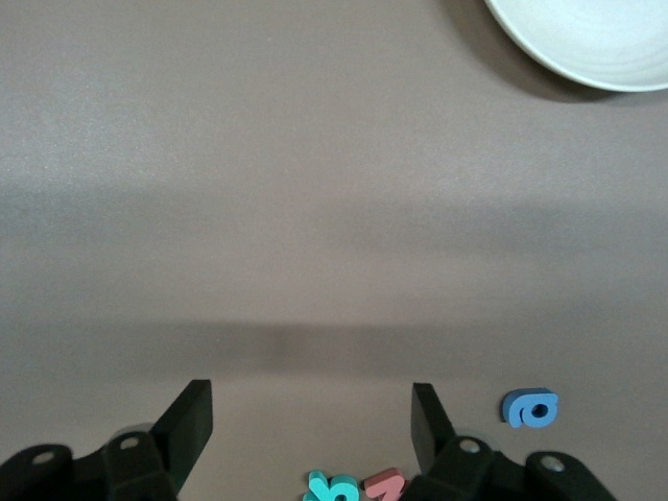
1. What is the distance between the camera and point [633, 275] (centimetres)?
26.1
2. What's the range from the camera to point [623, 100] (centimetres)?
24.3
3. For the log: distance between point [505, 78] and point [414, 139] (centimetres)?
6.4
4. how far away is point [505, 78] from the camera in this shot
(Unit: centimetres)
23.4
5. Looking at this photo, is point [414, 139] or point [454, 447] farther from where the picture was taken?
point [414, 139]
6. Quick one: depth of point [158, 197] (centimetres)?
22.5
